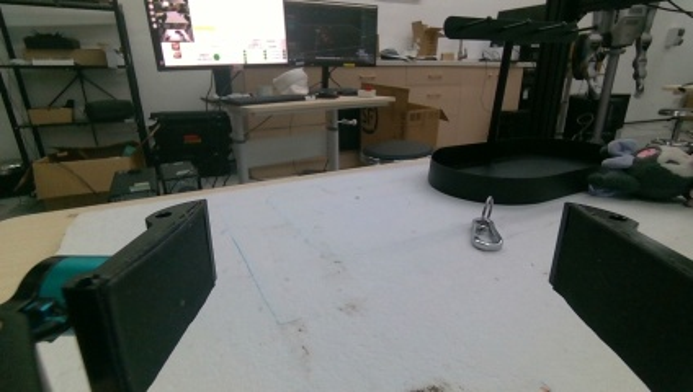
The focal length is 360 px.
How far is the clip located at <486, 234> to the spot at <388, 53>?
2.78 meters
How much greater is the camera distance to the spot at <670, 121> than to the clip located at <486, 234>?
3.21 meters
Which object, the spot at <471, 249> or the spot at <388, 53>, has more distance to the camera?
the spot at <388, 53>
